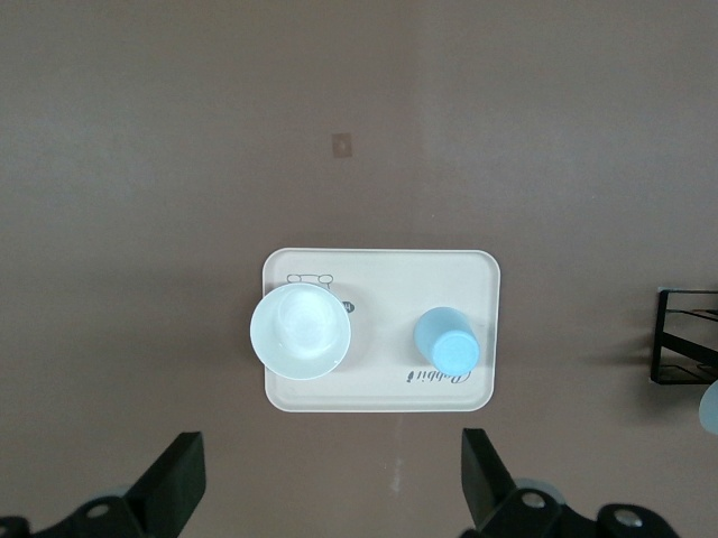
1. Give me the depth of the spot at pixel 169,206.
21.5 inches
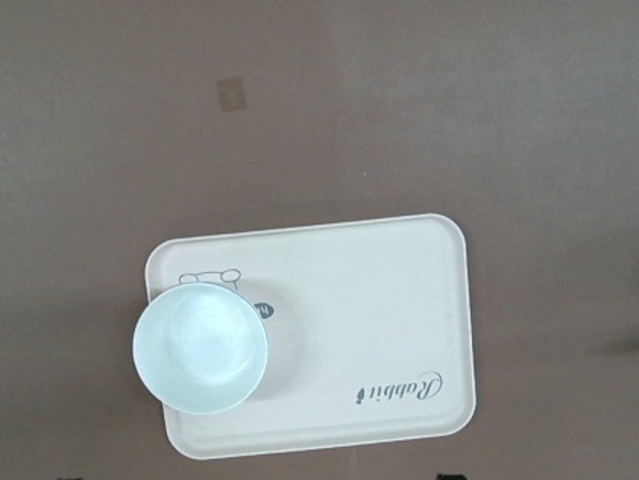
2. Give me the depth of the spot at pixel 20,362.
22.2 inches
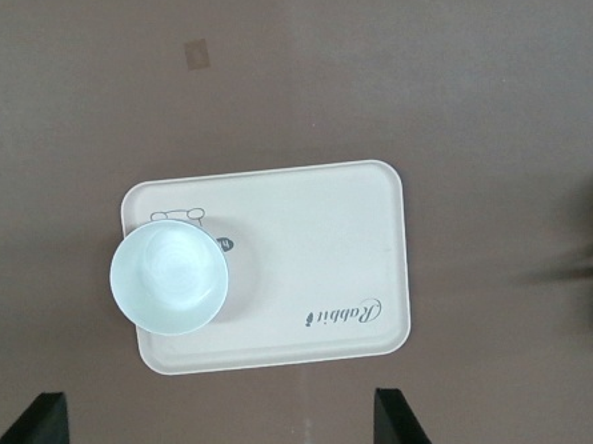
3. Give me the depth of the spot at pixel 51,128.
21.0 inches
